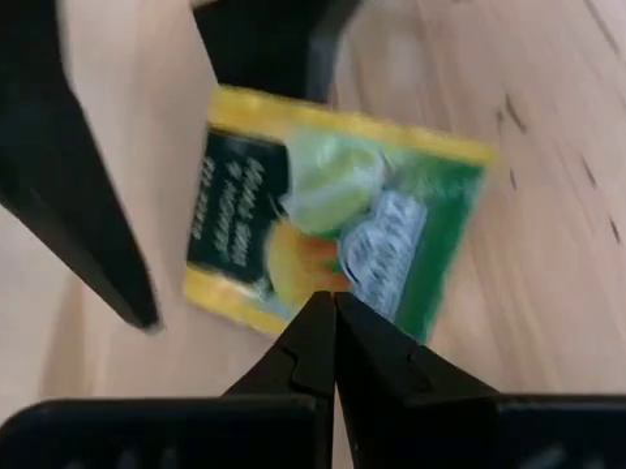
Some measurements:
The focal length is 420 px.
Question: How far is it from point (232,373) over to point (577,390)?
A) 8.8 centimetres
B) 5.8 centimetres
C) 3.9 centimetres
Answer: A

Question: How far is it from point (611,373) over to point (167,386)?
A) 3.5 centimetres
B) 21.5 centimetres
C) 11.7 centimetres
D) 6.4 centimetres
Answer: C

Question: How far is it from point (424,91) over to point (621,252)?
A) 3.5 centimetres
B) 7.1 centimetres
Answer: B

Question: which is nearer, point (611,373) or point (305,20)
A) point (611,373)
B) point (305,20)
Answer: A

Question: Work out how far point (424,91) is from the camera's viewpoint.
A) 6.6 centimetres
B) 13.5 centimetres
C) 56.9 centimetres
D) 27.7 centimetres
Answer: B

